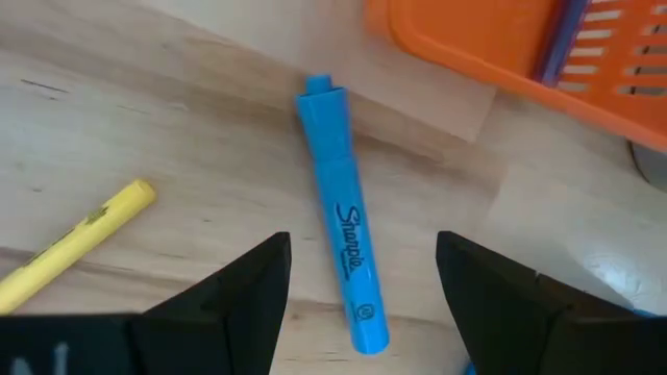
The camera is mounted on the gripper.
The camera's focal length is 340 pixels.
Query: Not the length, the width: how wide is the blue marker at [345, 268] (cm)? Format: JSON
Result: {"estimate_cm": 1.6}
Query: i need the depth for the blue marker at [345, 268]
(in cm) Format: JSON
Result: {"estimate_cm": 13.7}
